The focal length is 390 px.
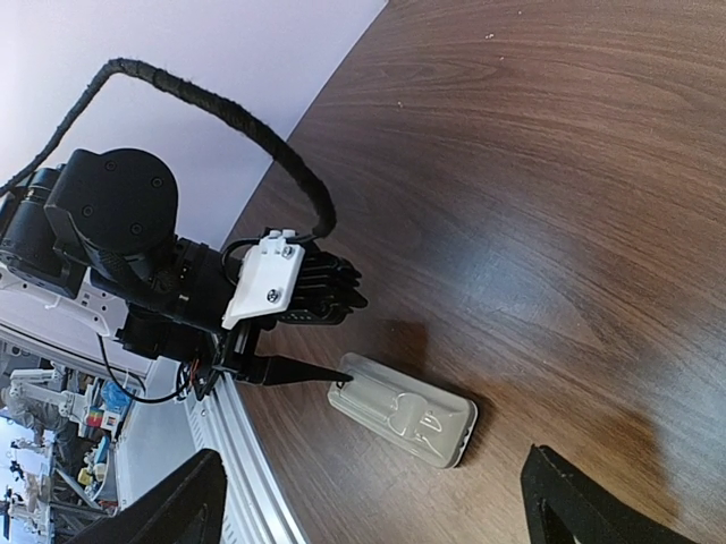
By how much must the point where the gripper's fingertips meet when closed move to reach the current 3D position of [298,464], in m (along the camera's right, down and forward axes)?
(-0.067, 0.127, 0.233)

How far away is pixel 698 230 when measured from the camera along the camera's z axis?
0.557ft

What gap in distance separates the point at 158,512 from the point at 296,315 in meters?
0.144

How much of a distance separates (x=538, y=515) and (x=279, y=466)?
32.3 centimetres

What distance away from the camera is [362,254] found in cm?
38.1

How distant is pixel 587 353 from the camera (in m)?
0.198

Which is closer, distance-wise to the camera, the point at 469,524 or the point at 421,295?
the point at 469,524

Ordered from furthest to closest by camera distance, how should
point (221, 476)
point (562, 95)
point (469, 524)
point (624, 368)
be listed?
point (562, 95) > point (469, 524) > point (624, 368) > point (221, 476)

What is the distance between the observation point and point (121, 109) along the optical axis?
53.6 centimetres

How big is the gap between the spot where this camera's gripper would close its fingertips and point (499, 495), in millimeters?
156

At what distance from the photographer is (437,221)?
1.071 feet

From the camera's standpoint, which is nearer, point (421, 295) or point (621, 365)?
point (621, 365)

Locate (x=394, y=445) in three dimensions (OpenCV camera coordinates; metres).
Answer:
(0.019, 0.132, 0.267)

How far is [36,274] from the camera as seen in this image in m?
0.181

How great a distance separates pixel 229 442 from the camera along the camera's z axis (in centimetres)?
42.1

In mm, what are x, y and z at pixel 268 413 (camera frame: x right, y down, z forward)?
(-109, 156, 389)

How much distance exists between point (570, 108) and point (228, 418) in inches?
19.75

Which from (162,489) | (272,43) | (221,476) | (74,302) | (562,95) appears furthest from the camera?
(272,43)

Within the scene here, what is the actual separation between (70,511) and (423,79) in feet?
12.638

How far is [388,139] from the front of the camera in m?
0.432

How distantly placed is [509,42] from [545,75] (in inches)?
3.34

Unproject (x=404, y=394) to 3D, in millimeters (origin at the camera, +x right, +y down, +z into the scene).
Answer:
(24, 85, 253)

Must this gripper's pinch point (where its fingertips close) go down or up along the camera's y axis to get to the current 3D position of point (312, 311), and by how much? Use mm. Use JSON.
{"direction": "up", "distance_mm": 33}

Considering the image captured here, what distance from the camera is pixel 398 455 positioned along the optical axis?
260 millimetres

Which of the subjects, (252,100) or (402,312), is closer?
(402,312)

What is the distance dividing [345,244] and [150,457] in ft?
1.880

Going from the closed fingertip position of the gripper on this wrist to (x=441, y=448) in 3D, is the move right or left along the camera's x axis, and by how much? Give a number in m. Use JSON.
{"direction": "right", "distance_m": 0.044}
